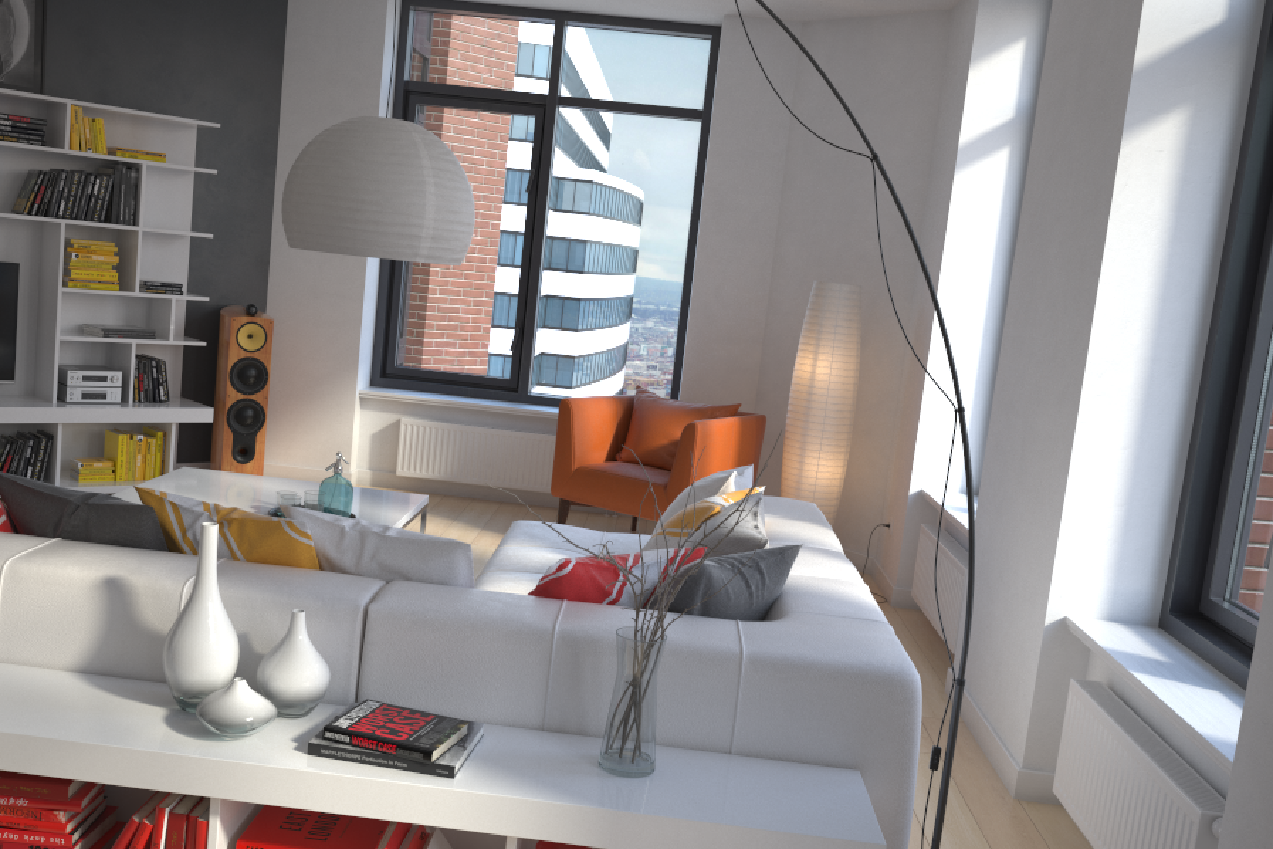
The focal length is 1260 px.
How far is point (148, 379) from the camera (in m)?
6.97
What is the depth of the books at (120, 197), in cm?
675.3
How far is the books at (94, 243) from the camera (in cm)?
672.7
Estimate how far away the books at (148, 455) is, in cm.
699.6
